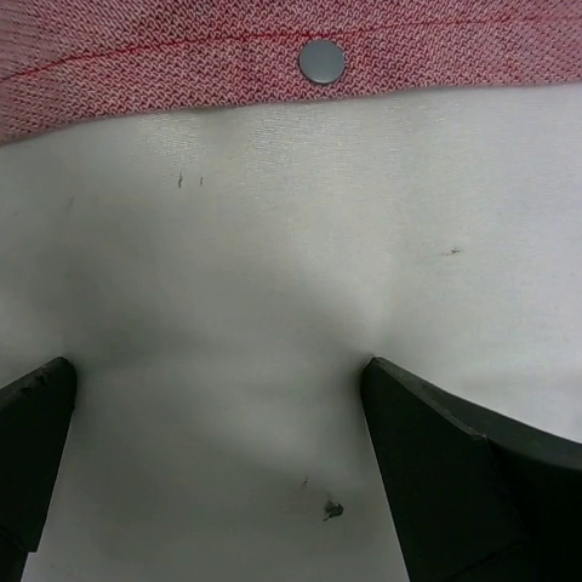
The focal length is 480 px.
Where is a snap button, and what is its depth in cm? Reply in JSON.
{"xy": [320, 61], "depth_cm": 13.0}
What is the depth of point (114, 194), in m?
0.135
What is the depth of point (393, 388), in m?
0.122
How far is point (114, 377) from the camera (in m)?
0.149
